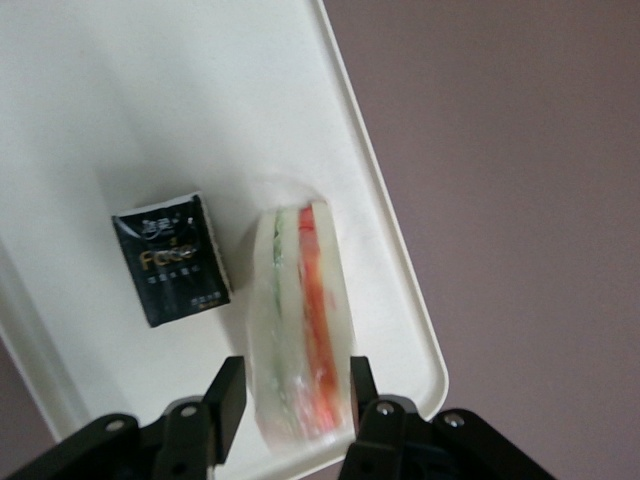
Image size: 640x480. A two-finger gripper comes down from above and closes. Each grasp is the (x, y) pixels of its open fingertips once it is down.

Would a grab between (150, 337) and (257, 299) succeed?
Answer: No

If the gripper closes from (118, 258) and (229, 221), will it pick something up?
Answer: Yes

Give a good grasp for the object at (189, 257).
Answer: [[122, 272], [235, 240]]

